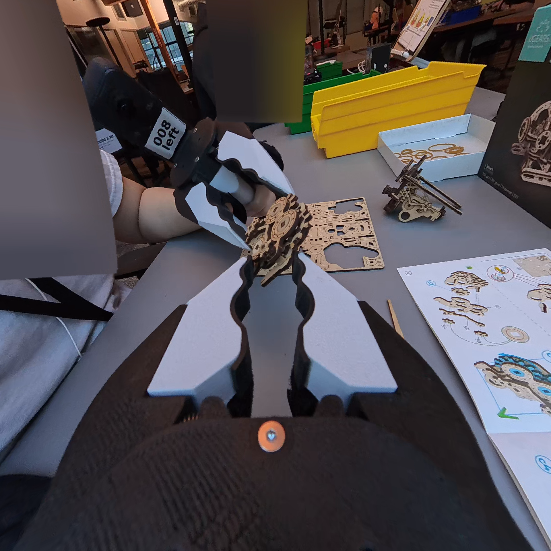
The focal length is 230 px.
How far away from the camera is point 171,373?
67 millimetres

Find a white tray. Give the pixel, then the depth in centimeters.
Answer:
(477,155), 33.1 centimeters

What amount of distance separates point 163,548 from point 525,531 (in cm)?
18.3

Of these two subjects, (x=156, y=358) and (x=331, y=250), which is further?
(x=331, y=250)

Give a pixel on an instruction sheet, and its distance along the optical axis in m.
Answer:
[483, 328], 0.184 m

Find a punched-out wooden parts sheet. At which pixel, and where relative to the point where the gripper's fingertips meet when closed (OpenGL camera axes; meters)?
(337, 235), offset (0.085, 0.041, -0.161)

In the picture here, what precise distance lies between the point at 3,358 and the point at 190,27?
19.675 ft

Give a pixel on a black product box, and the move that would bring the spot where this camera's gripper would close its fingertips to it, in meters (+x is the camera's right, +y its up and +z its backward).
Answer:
(530, 143), offset (0.285, 0.134, -0.103)

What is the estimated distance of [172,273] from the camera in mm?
335

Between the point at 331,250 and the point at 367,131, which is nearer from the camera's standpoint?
the point at 331,250

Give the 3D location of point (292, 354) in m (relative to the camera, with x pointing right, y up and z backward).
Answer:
(0.016, -0.071, -0.208)

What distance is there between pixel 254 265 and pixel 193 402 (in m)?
0.085

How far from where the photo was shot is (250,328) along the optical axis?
238 mm

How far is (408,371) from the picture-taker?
6.8cm

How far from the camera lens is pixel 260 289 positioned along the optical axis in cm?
27.6

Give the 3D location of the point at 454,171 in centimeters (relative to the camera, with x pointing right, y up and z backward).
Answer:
(27.0, 15.7, -34.8)

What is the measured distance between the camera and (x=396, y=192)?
29.8cm

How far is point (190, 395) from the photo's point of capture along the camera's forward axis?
0.062 metres

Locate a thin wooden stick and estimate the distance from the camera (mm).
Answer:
[395,317], 210 mm

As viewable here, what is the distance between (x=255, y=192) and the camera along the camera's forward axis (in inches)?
9.82

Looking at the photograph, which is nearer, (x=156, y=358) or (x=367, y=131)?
(x=156, y=358)

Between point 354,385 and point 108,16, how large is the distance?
7.249 meters
